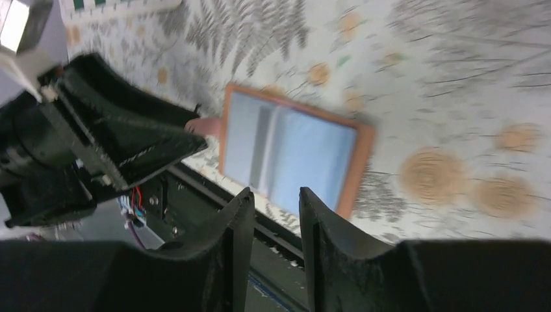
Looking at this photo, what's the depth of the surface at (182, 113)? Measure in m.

0.299 meters

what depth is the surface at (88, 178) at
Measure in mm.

390 millimeters

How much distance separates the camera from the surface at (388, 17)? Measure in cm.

19.0 centimeters

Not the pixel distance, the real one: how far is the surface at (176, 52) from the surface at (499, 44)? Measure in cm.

30.3 centimeters

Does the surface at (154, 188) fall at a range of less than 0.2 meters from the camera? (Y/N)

N

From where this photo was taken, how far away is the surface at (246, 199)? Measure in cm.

12.4 centimeters

